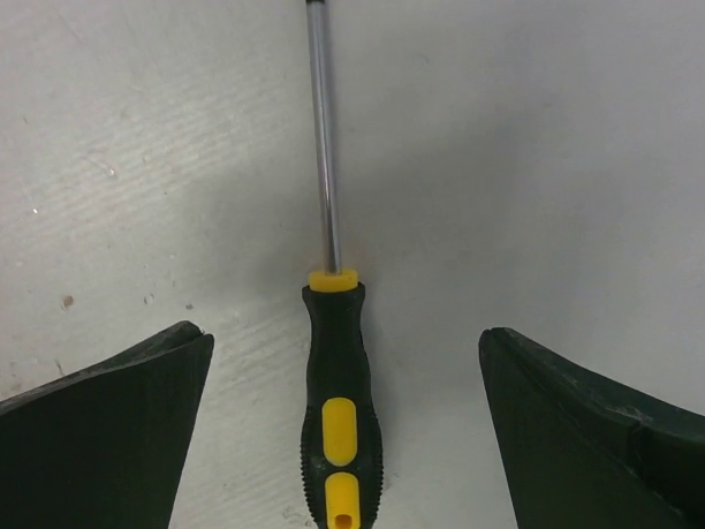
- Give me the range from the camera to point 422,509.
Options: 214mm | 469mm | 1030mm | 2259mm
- 214mm
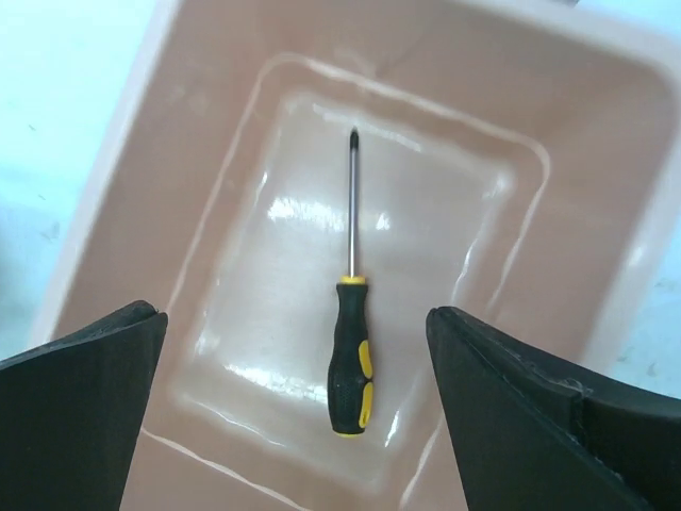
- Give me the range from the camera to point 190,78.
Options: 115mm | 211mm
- 211mm
